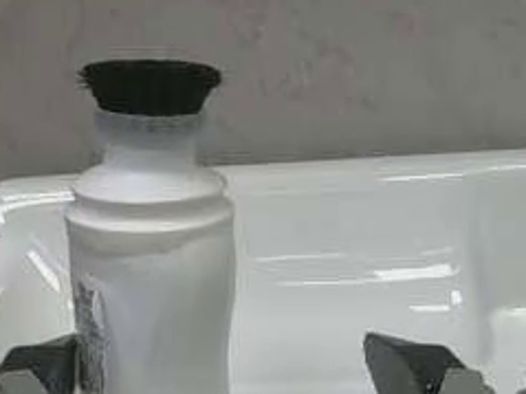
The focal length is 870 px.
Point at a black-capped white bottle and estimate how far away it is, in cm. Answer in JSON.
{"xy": [152, 293], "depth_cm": 19.2}
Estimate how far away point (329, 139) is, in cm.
42.0
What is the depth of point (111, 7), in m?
0.411
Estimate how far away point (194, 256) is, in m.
0.192
